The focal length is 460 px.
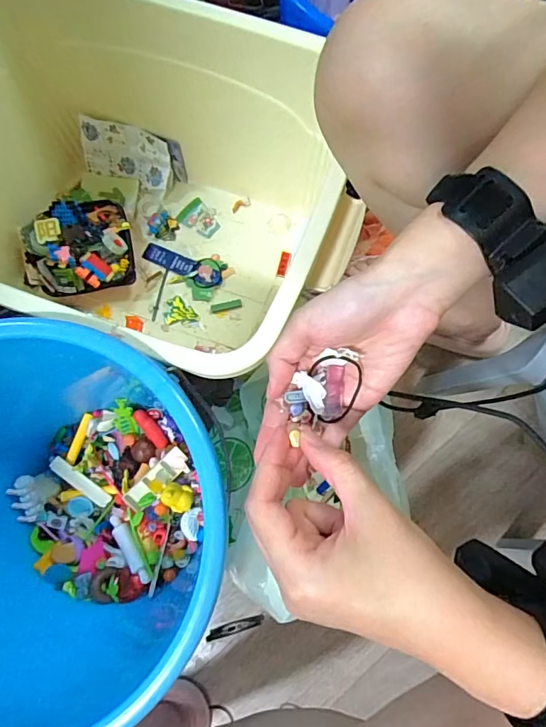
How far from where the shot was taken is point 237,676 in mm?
618

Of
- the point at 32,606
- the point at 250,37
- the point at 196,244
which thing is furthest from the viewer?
the point at 196,244

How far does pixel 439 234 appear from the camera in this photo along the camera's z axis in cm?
27.0

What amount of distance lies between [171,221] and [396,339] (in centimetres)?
57.1

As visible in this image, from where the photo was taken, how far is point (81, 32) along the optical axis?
55.3 cm

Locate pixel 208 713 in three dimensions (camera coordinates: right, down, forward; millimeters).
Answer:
(-82, 446, 594)

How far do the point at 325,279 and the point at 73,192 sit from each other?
20.49 inches

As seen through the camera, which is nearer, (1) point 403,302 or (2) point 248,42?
(1) point 403,302

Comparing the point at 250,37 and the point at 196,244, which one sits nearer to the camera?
the point at 250,37

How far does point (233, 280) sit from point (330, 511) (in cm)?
52.5

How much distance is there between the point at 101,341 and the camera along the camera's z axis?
395mm

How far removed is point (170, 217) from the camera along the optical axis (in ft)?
2.490

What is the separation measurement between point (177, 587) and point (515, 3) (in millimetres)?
646

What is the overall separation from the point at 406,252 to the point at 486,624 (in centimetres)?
19.6

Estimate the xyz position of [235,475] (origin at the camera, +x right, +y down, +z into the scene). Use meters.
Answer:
(-0.046, 0.135, 0.562)

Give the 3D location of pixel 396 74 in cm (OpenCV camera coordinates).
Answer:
(7.7, -18.1, 28.9)

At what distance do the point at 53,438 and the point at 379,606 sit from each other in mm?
562

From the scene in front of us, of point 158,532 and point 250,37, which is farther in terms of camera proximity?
point 158,532

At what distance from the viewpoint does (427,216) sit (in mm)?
277

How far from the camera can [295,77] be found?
503 millimetres

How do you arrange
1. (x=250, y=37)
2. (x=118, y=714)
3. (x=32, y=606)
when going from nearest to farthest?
(x=118, y=714) → (x=250, y=37) → (x=32, y=606)

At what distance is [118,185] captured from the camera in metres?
0.767

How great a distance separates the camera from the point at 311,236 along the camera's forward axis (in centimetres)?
42.4
